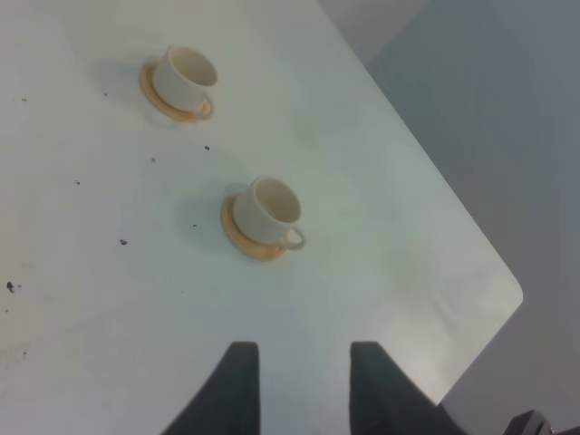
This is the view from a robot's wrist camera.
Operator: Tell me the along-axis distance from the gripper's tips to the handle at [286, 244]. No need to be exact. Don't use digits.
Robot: thirty-six centimetres
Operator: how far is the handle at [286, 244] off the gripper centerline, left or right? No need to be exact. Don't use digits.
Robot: one centimetre left
